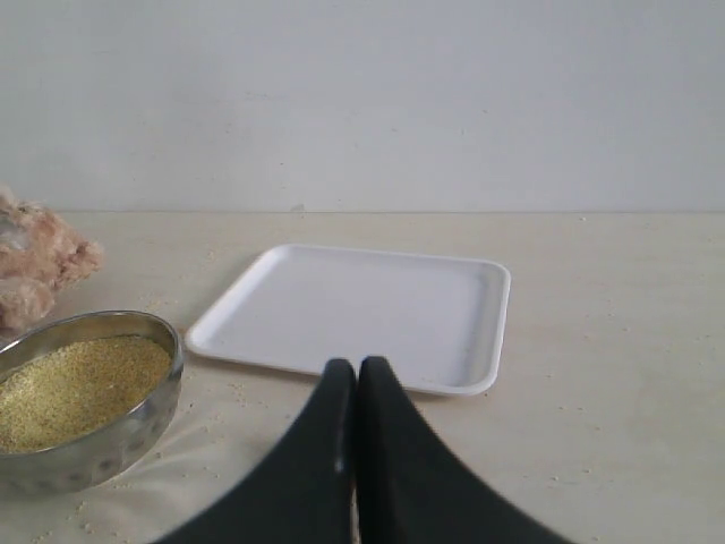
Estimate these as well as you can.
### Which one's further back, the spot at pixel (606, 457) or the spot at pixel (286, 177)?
the spot at pixel (286, 177)

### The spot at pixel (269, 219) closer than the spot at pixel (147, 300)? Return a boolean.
false

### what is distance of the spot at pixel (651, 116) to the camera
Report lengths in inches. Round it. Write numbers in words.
twenty-three inches

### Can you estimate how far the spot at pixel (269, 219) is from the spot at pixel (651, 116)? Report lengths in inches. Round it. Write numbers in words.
eighteen inches

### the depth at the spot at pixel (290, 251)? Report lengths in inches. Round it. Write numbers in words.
twenty-four inches

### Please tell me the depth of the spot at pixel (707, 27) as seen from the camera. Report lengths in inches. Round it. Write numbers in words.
twenty-one inches

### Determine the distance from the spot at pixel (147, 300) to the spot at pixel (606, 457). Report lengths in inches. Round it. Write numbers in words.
seventeen inches

